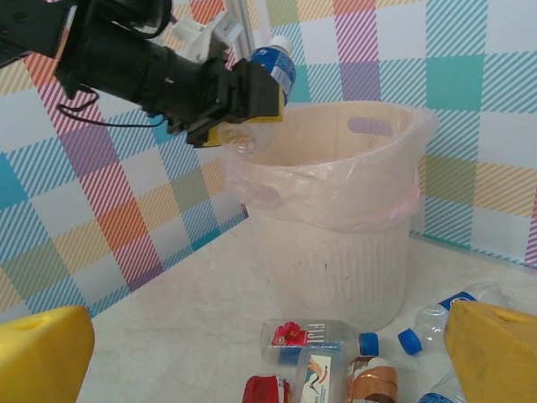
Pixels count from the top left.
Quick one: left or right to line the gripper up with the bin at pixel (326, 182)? Right
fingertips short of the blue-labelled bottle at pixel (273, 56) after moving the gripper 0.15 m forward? Yes
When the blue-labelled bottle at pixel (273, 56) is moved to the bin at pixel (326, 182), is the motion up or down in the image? Down
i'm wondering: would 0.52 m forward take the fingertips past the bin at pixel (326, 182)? Yes
